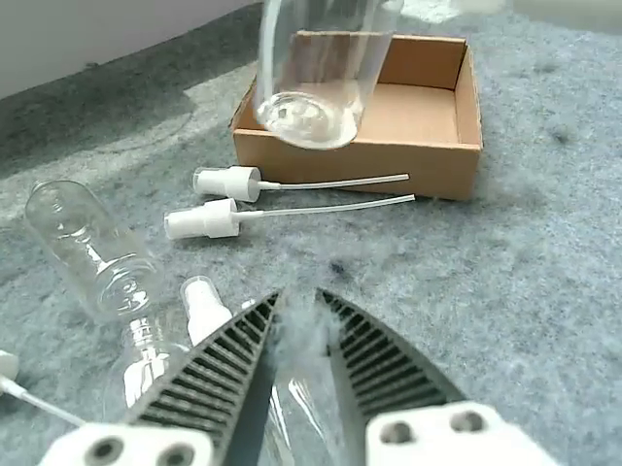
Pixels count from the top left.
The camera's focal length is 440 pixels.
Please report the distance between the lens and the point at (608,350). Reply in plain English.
The range from the camera to the point at (608,350) is 21.1cm.

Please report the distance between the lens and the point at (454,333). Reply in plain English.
The range from the camera to the point at (454,333) is 22.0cm.

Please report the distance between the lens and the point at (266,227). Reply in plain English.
The range from the camera to the point at (266,227) is 27.2cm.

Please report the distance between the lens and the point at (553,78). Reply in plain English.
The range from the camera to the point at (553,78) is 39.0cm.

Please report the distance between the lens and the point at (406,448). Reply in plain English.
The range from the camera to the point at (406,448) is 7.3cm.

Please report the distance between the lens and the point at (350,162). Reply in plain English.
The range from the camera to the point at (350,162) is 27.2cm.

